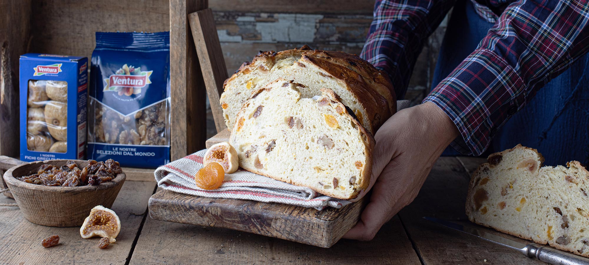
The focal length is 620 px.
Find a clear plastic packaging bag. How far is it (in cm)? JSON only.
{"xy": [130, 98], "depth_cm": 108.3}
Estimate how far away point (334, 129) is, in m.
0.768
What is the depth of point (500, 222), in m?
0.853
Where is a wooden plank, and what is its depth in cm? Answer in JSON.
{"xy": [258, 216], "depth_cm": 78.0}
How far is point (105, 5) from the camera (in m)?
1.148
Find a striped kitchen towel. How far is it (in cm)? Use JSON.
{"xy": [243, 183], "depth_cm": 82.4}
